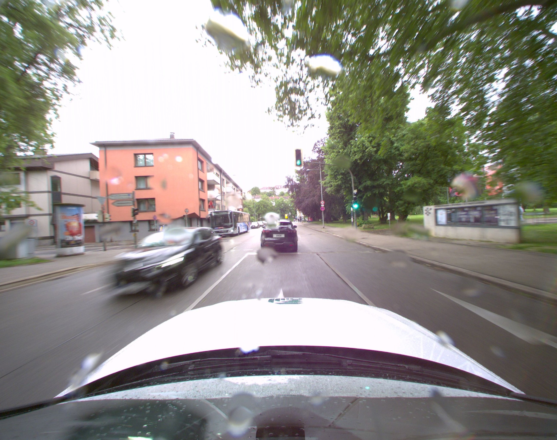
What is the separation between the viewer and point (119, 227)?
84.3 ft

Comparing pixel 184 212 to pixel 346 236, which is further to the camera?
pixel 184 212

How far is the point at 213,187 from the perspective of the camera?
35.8m

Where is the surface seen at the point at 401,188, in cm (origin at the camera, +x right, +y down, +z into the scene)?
(1293, -320, 2255)

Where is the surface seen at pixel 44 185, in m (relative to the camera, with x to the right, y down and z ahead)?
(-29.24, -4.00, 25.60)

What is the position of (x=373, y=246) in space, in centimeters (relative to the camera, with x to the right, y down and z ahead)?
(494, 146, 1126)

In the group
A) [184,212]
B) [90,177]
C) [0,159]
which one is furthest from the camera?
[90,177]

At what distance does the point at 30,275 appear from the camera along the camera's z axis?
703 centimetres

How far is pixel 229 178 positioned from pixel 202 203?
20047 mm

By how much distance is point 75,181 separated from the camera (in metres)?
29.2

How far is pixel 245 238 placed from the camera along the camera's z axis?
1914 centimetres

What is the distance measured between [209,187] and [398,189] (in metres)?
28.3

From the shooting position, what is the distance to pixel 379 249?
1054 centimetres

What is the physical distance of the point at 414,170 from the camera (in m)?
21.8

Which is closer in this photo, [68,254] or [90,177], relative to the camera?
[68,254]

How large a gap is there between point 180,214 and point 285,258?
21.8 meters

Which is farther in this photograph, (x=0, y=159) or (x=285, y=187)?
(x=285, y=187)

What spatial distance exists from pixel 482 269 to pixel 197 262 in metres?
7.53

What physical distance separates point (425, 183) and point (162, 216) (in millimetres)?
28651

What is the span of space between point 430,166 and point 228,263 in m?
20.9

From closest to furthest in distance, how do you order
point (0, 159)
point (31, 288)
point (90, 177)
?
point (31, 288) < point (0, 159) < point (90, 177)

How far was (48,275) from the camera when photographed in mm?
7151

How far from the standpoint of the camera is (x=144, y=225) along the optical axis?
2576 centimetres
